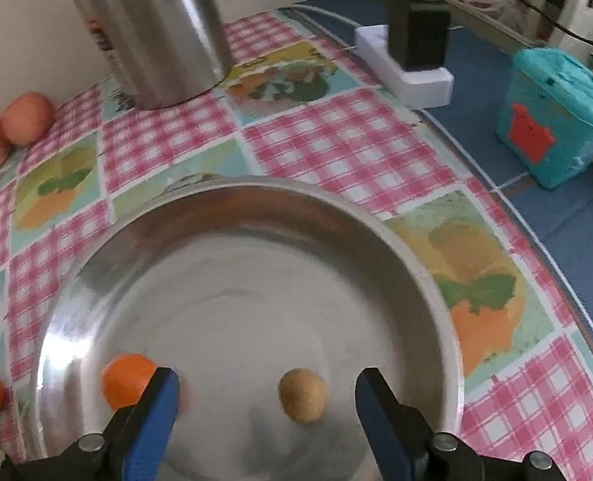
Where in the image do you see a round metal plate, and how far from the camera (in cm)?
[381,258], 17.8 cm

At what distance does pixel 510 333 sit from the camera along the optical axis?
17.1cm

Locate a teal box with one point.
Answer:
(551,122)

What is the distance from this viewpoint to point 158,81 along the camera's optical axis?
295mm

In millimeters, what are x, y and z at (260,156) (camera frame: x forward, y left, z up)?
(259, 26, 64)

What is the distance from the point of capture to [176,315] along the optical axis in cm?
20.0

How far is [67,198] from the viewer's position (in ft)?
0.882

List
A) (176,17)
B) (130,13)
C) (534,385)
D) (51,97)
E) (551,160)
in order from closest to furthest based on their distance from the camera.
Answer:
1. (534,385)
2. (551,160)
3. (130,13)
4. (176,17)
5. (51,97)

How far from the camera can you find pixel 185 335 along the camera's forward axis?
193 mm

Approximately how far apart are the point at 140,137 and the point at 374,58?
0.755ft

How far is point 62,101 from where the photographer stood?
382 millimetres

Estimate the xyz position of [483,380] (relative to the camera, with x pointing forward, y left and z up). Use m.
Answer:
(0.160, -0.105, -0.072)

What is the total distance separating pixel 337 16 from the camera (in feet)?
1.188

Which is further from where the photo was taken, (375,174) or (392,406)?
(375,174)

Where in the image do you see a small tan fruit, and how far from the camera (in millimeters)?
(302,396), 153 millimeters

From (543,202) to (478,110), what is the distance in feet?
0.343

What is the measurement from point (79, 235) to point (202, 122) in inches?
5.66

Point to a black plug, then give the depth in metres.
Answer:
[415, 48], 0.237 metres

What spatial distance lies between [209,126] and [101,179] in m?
0.107

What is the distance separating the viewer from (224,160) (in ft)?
0.860

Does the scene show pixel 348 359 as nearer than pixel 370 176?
Yes
